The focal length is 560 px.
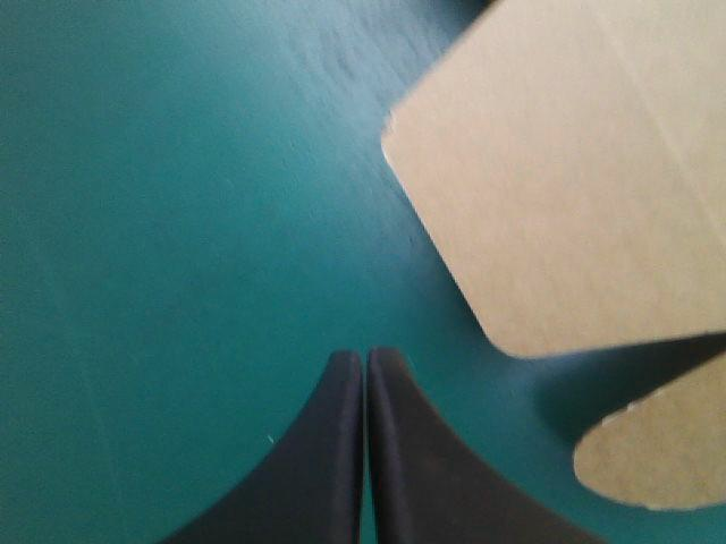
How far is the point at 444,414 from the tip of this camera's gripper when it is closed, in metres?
0.189

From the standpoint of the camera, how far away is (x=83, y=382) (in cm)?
32.6

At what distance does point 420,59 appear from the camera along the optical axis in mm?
309

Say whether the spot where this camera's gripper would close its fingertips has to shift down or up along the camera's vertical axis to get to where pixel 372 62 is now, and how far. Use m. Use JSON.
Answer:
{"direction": "up", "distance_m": 0.133}

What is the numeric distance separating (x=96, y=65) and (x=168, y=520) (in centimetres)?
26.6

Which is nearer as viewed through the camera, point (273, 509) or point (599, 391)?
point (273, 509)

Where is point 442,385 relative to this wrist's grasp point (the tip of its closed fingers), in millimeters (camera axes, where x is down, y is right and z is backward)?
(43, 43, -176)

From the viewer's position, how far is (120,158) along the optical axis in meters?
0.332

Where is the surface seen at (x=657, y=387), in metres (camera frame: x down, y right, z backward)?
(0.071, 0.149, -0.282)

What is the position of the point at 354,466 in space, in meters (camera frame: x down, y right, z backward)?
(0.033, -0.001, -0.083)

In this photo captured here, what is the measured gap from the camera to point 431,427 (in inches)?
3.34

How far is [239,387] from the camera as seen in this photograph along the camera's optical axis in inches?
12.29

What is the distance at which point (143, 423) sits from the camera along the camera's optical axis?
0.319 metres

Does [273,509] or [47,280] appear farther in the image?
[47,280]

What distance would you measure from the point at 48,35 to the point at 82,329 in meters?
0.179

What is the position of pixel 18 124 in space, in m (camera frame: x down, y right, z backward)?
(-0.073, -0.205, -0.343)

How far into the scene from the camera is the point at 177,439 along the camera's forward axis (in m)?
0.315

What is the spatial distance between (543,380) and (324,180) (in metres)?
0.157

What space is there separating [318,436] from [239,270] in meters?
0.243

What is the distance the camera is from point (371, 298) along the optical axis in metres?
0.305

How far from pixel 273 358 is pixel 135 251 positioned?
10.3cm

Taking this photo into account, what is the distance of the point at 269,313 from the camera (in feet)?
1.026

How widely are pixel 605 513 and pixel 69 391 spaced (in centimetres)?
29.6

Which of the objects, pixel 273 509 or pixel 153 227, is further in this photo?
pixel 153 227

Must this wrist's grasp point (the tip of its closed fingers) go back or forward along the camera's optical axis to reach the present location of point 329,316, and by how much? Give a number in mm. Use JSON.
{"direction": "forward", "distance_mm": 188}
